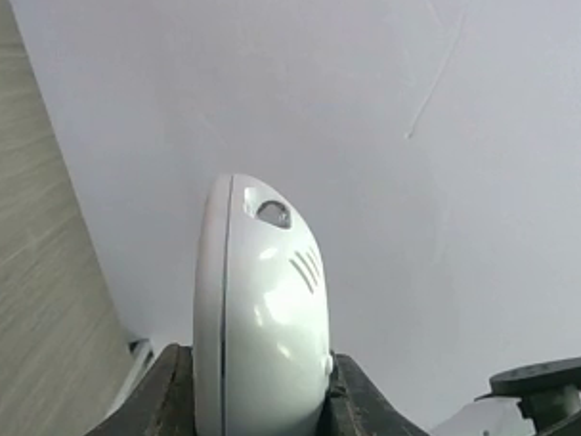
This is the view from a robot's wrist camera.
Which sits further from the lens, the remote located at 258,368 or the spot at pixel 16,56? My answer is the spot at pixel 16,56.
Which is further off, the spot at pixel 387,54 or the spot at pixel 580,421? The spot at pixel 387,54 is more distant.
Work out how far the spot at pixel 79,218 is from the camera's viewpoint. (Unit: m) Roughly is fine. Depth: 0.66 metres.
